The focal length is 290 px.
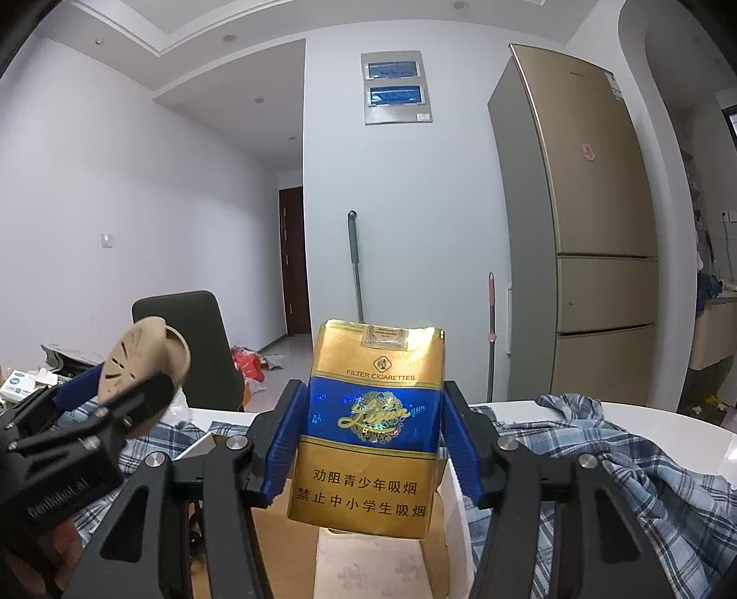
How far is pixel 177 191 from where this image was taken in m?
1.880

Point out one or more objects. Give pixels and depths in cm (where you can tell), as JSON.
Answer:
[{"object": "blue plaid shirt", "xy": [610, 466]}, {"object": "white table", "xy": [654, 422]}, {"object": "box", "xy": [285, 554], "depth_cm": 14.4}]

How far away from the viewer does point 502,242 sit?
1.224 meters

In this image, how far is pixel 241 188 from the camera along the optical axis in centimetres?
295.8

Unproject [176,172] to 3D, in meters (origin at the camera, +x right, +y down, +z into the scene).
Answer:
(-1.568, -1.056, 1.838)

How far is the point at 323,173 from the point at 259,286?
244.1 cm

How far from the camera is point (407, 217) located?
49.89 inches

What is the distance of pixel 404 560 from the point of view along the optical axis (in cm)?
13.2

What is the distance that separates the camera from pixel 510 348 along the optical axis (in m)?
1.259

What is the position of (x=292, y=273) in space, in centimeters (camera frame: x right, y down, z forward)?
(-109.0, -37.4, 406.5)

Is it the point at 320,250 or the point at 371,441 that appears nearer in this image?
the point at 371,441

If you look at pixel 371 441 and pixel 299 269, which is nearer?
pixel 371 441

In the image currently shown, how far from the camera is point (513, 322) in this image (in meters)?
1.223

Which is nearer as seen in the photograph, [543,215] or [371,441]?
[371,441]

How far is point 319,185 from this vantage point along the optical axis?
4.252 ft

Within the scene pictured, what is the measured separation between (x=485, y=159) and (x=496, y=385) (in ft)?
3.577

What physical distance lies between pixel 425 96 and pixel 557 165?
815 mm

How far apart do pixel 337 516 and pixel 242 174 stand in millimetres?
3551
